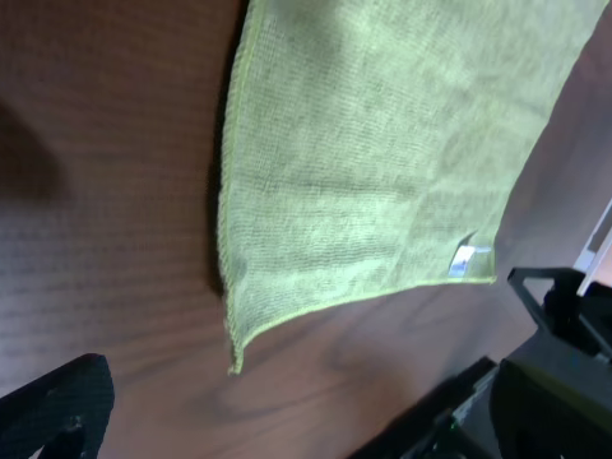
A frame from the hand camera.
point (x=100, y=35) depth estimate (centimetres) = 9.9
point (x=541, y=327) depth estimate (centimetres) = 39.9
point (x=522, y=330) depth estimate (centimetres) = 78.7
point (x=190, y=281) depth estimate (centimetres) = 15.6
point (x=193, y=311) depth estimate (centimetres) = 16.4
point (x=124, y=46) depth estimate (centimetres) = 10.4
